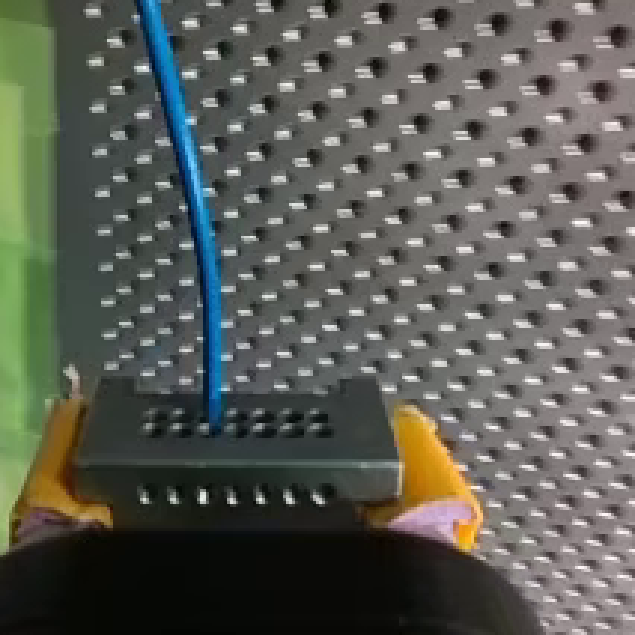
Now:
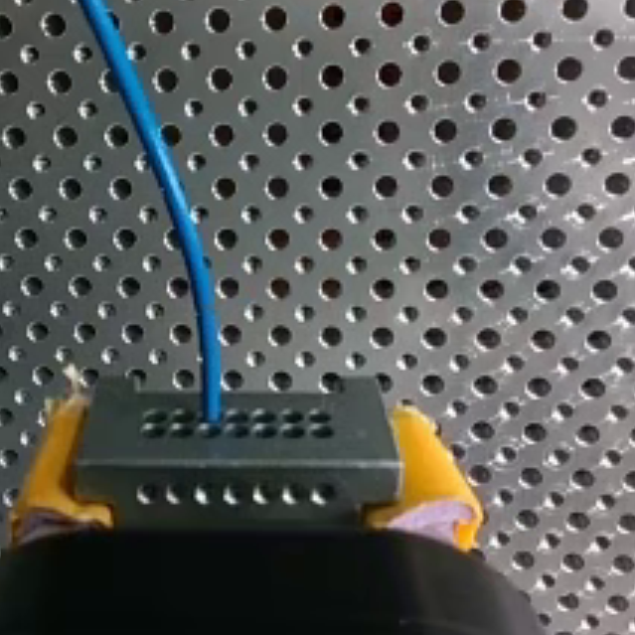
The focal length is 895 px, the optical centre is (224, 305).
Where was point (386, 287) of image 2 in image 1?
out of view
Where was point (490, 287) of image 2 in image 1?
out of view
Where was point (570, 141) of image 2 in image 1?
out of view
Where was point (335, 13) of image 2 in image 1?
out of view
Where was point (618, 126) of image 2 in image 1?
out of view
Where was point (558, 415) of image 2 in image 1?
out of view
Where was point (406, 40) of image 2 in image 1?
out of view
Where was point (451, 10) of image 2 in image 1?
out of view
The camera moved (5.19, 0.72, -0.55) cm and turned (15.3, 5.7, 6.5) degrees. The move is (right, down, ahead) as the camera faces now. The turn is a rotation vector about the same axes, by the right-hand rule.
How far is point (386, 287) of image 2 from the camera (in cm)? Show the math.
In image 1: out of view, so can't triangulate
Depth by eye ≈ 35.2 cm
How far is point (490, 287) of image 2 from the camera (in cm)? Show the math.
In image 1: out of view, so can't triangulate
Depth by eye ≈ 34.7 cm
